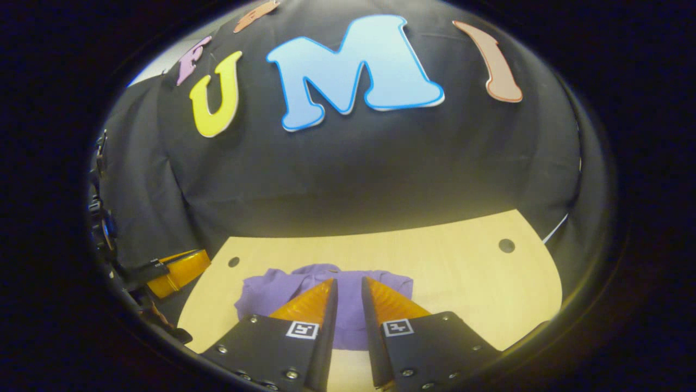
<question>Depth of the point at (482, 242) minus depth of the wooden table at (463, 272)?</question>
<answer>50 mm</answer>
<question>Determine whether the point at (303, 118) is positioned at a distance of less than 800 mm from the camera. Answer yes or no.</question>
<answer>Yes</answer>
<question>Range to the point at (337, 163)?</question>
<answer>393 mm</answer>
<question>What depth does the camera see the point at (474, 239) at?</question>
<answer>372 mm</answer>
